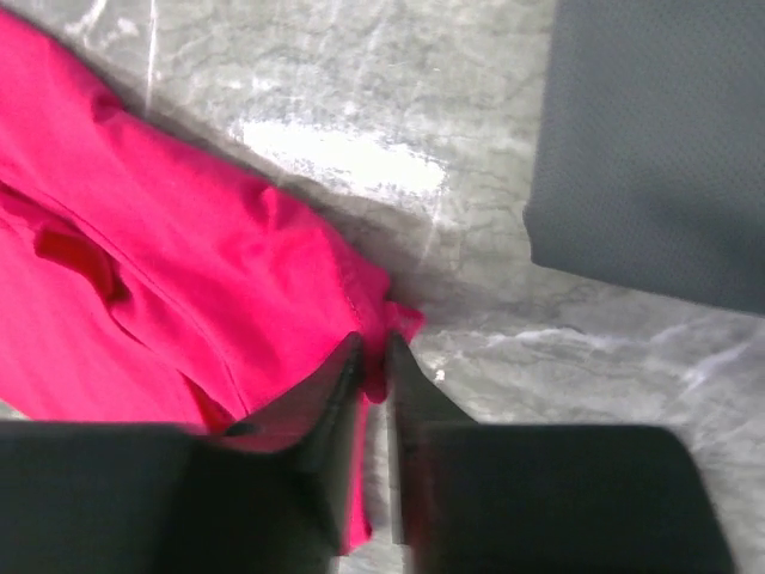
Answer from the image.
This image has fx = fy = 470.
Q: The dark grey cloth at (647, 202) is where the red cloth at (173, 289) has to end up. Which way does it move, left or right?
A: Right.
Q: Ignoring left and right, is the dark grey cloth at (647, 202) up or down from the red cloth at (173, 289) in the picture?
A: Up.
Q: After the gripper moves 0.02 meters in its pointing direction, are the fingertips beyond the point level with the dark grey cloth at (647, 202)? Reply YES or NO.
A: YES.
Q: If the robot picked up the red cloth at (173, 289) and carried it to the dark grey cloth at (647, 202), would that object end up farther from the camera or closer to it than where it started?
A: Closer.
